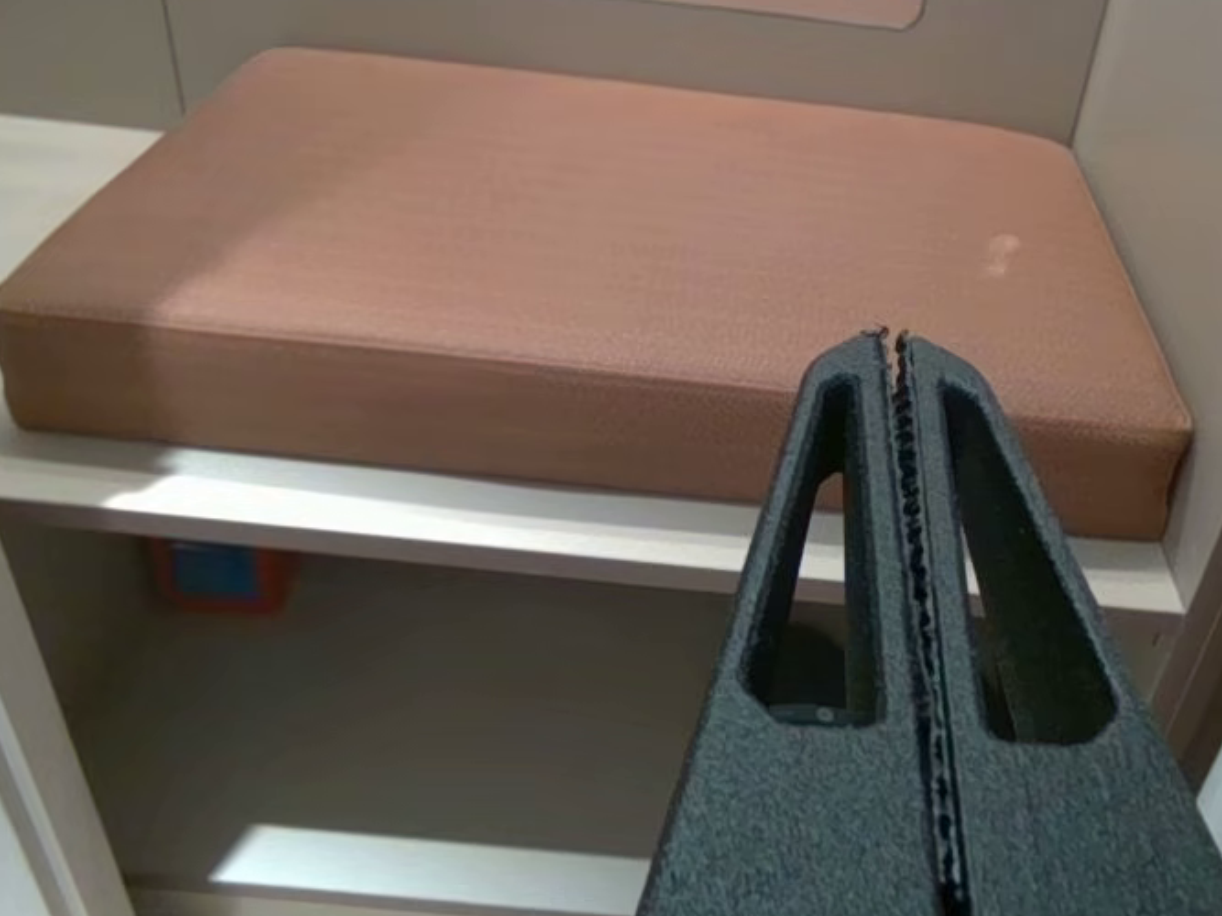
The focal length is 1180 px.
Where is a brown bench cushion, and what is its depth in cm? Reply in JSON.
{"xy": [440, 268], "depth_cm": 70.4}
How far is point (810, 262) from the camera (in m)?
0.767
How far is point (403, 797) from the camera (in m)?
0.927
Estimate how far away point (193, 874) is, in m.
0.860
